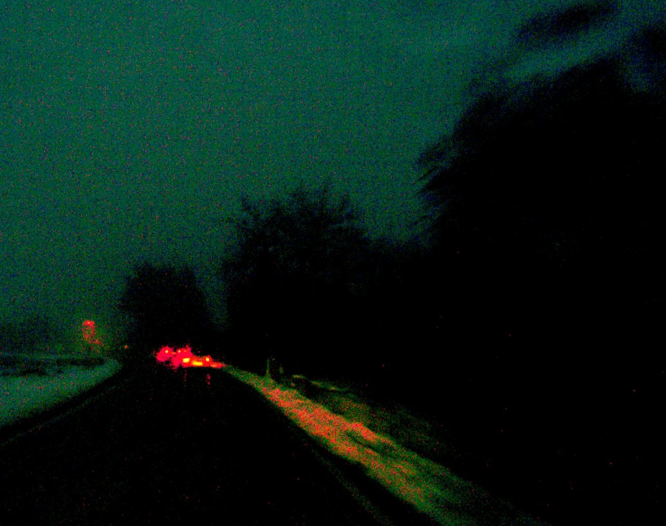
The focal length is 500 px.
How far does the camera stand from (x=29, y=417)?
9.49 metres

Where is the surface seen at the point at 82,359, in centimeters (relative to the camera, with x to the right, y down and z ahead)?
(-1613, 601, 2957)

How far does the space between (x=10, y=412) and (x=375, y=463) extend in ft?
27.4

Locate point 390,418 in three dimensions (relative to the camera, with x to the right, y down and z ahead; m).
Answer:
(0.80, 2.23, 7.38)

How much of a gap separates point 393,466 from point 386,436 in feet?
5.58

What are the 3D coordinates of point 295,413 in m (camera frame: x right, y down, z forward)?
(-0.75, 3.06, 10.13)

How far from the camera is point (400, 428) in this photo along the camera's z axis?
6995 mm

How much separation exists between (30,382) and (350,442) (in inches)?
573

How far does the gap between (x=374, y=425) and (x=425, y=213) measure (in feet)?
11.2

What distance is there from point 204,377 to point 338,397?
57.0 feet

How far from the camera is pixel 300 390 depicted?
13.8 meters

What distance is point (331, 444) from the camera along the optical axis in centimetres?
715

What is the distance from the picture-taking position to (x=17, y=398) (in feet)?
41.4

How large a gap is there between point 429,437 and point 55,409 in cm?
945

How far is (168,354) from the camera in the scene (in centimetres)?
4022

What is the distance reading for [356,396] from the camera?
9.32m

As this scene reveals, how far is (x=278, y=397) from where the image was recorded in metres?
12.9

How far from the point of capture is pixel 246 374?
22615 millimetres
